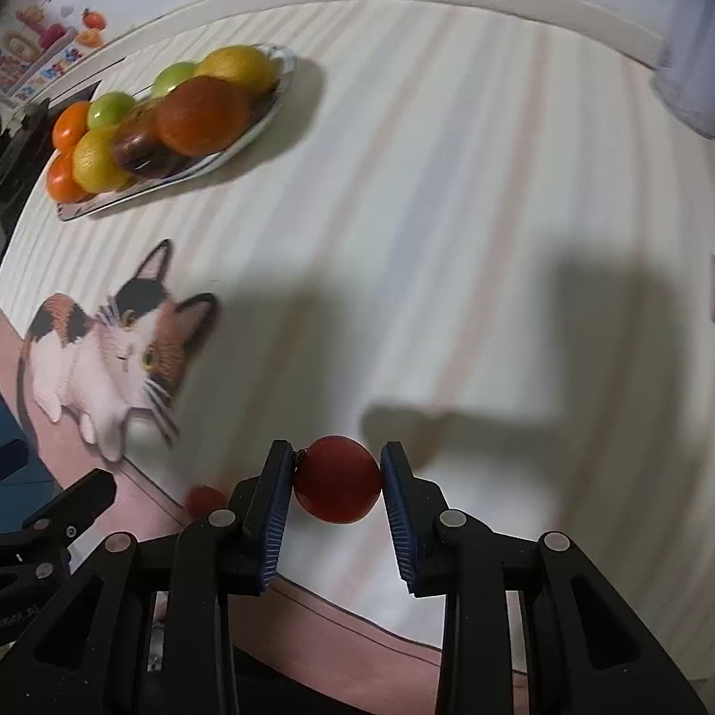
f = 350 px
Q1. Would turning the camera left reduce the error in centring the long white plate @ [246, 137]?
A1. yes

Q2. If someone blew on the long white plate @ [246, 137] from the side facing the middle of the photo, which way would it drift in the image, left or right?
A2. left

